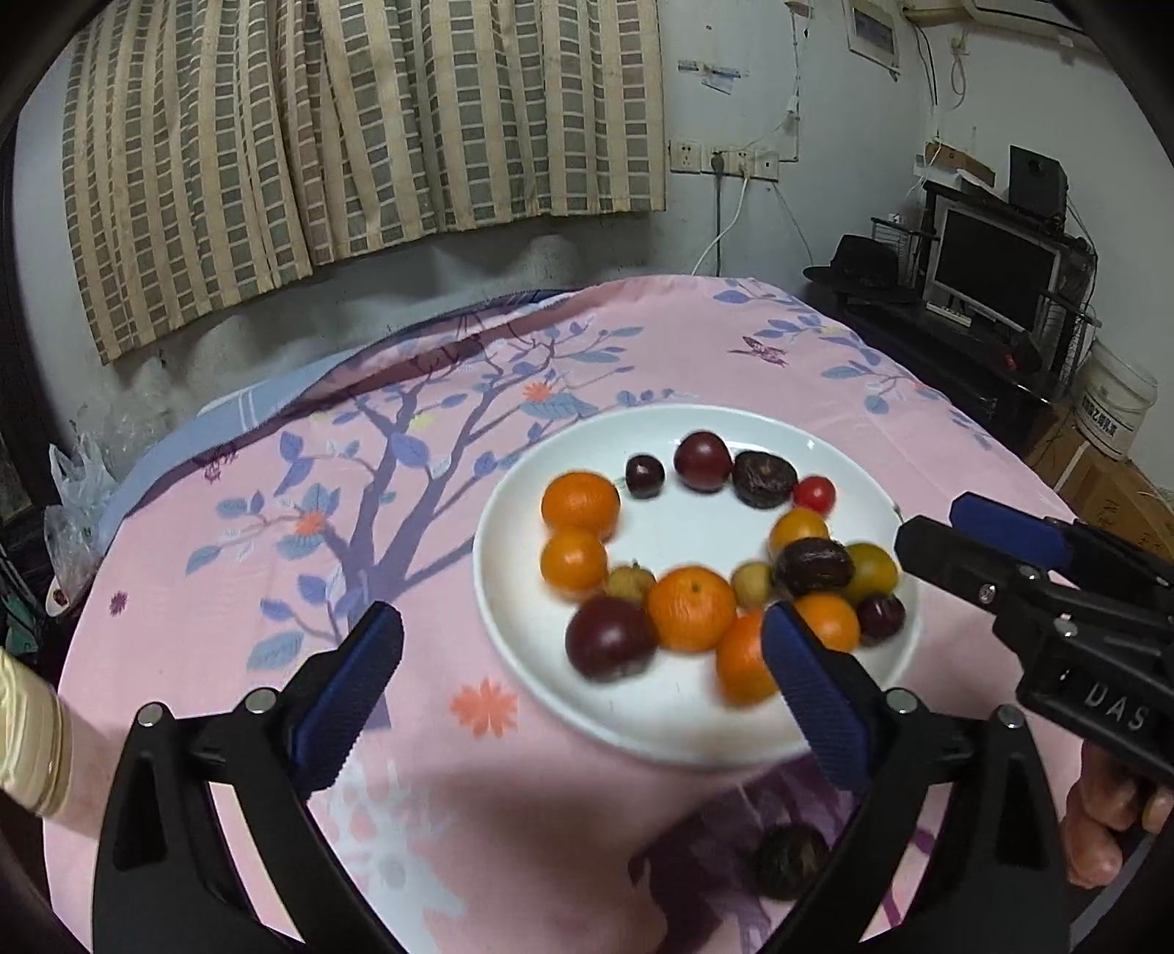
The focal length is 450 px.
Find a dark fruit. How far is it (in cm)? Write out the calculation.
Location: (609, 634)
Edge pixels: (566, 647), (652, 626)
Size in pixels = sqrt((652 - 566)^2 + (647 - 626)^2) = 89 px
Real size ≈ 3.9 cm
Depth = focal length * real size / size in pixels = 450 * 3.9 / 89 = 19.7 cm
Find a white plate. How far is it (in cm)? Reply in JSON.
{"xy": [666, 713], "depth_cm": 18.6}
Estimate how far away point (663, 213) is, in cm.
96.4
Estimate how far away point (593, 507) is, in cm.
25.2
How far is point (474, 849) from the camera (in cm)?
14.2
